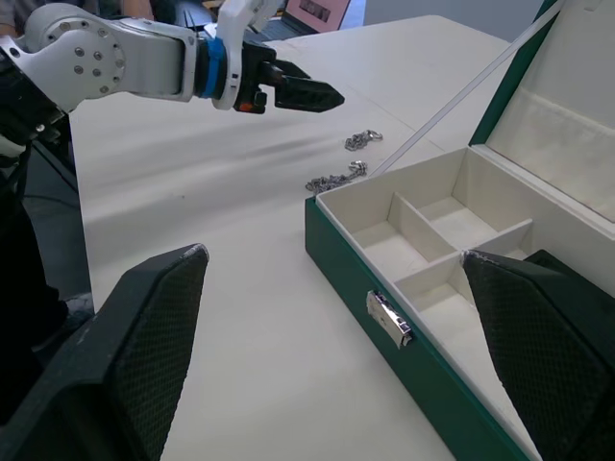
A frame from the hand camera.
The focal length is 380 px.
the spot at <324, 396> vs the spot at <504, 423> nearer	the spot at <504, 423>
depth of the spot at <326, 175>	41.2 centimetres
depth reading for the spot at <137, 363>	6.1 centimetres
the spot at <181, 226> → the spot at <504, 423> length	29.1 centimetres
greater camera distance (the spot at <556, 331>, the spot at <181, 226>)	the spot at <181, 226>
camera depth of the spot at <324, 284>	30.3 centimetres
